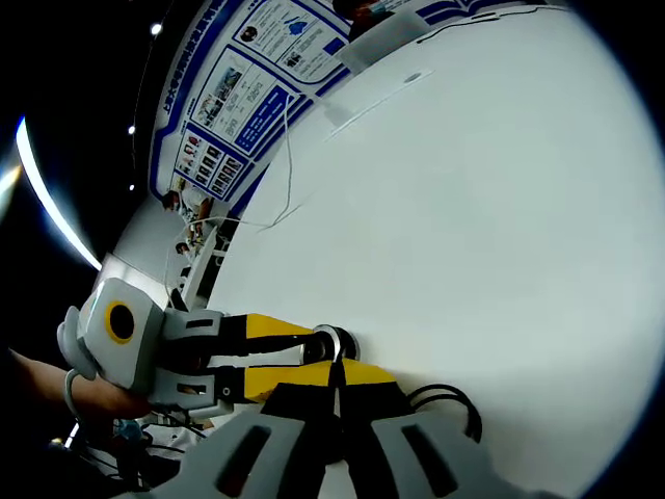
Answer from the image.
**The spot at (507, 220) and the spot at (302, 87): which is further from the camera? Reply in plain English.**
My answer is the spot at (302, 87).

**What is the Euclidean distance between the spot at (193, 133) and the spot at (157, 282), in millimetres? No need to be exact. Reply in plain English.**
My estimate is 2694 mm.

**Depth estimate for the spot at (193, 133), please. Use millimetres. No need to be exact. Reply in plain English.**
It's 2093 mm away.

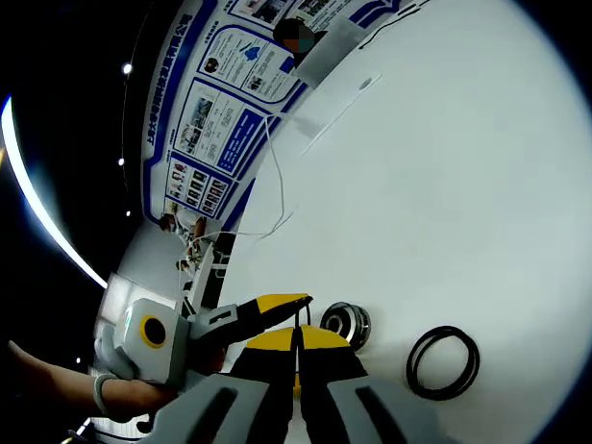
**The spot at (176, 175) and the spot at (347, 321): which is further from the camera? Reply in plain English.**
My answer is the spot at (176, 175).

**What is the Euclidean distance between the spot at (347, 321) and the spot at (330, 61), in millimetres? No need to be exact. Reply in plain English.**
My estimate is 1093 mm.

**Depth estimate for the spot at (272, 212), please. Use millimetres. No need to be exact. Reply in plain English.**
It's 497 mm away.

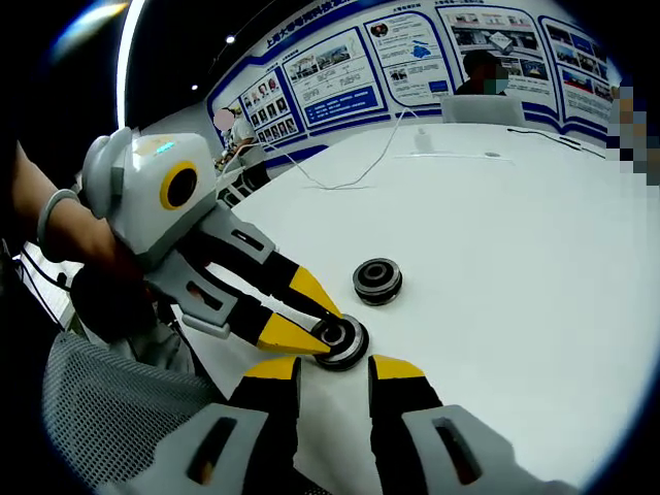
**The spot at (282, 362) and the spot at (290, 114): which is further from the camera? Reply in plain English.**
My answer is the spot at (290, 114).

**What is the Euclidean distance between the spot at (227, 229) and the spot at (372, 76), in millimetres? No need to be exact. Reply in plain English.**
My estimate is 2373 mm.

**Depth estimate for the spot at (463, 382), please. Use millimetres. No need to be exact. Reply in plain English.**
It's 106 mm away.

